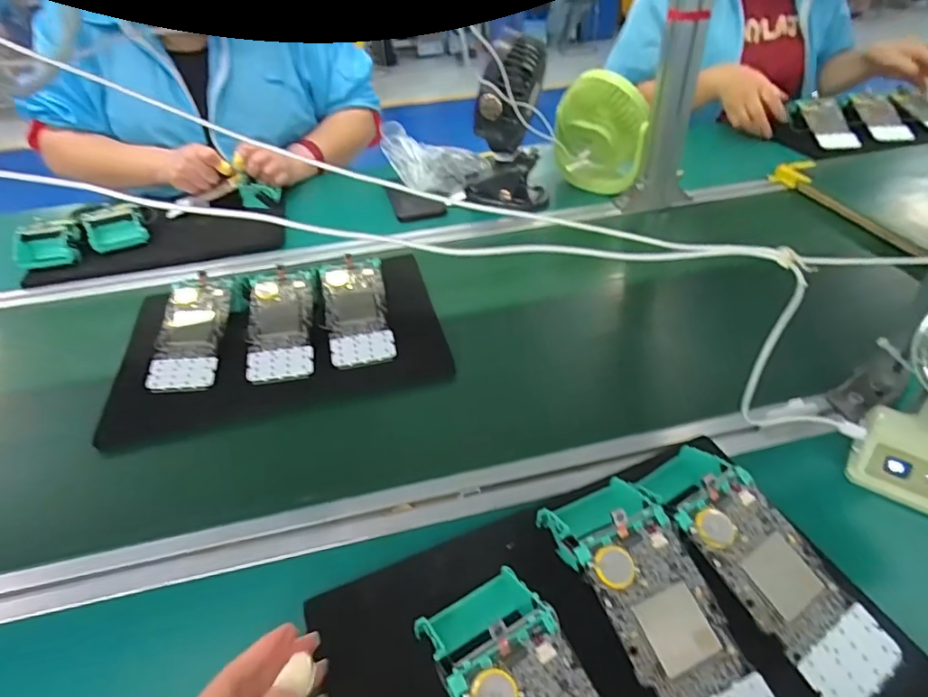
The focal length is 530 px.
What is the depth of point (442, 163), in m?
0.82
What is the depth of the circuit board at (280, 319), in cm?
58.4
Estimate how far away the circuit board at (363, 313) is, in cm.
59.5
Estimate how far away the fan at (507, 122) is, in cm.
78.1
